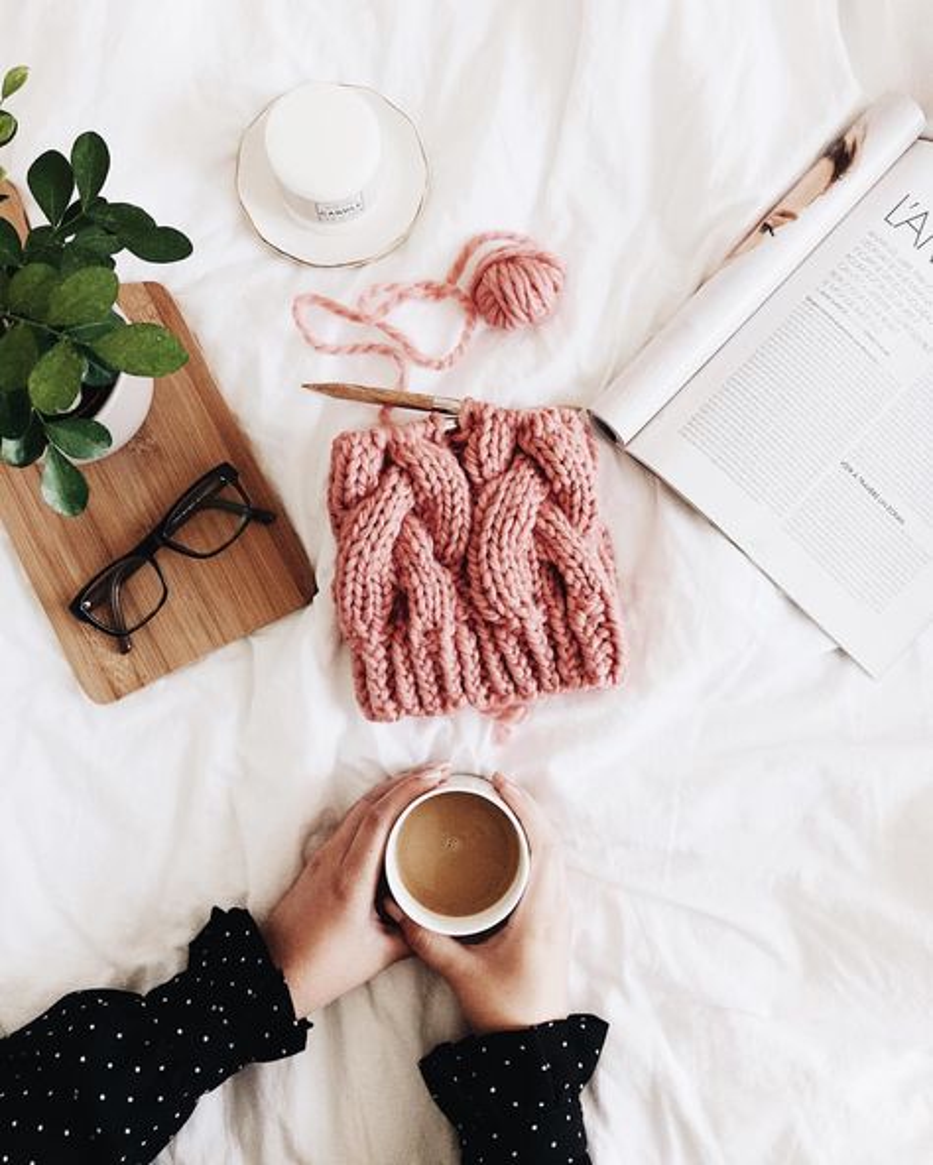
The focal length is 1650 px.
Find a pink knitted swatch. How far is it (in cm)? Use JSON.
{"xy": [471, 561], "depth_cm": 106.2}
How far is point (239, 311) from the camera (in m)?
1.12
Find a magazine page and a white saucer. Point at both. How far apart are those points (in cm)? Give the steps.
Magazine page: at (758, 264), depth ≈ 109.7 cm
White saucer: at (349, 233), depth ≈ 111.9 cm
Gap across the image ≈ 27.5 cm
Depth gap = 111.9 - 109.7 = 2.2 cm
Straight-line distance = sqrt(gap across the image^2 + depth gap^2) = sqrt(27.5^2 + 2.2^2) = 27.6 cm
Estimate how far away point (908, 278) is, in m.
1.10
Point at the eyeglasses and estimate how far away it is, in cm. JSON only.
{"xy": [176, 534], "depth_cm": 109.3}
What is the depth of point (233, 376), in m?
1.12
